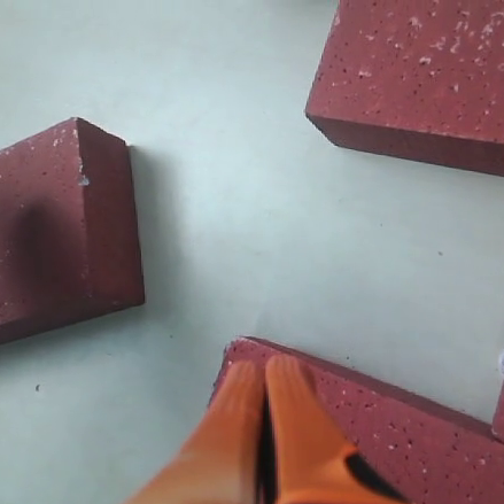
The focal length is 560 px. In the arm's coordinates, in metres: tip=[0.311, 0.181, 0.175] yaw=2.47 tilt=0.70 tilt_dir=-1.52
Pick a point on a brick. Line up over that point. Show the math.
Brick: at (48, 261)
Where the gripper would land: (445, 368)
Error right in the picture ≈ -0.217 m
Error up in the picture ≈ 0.058 m
Picture right, in the arm's axes = (cos(yaw), sin(yaw)) = (cos(2.47), sin(2.47)) = (-0.783, 0.622)
Picture up, in the arm's axes = (-sin(yaw), cos(yaw)) = (-0.622, -0.783)
Move = error right × picture right + error up × picture up = -0.217 × (-0.783, 0.622) + 0.058 × (-0.622, -0.783) = (0.134, -0.180) m
New position = tip + move = (0.311, 0.181) + (0.134, -0.180) = (0.445, 0.001) m
Length of the move = √(0.134² + (-0.180)²) = 0.224 m
Already lined up (within 0.02 m)? 0.224 ≥ 0.02, so no
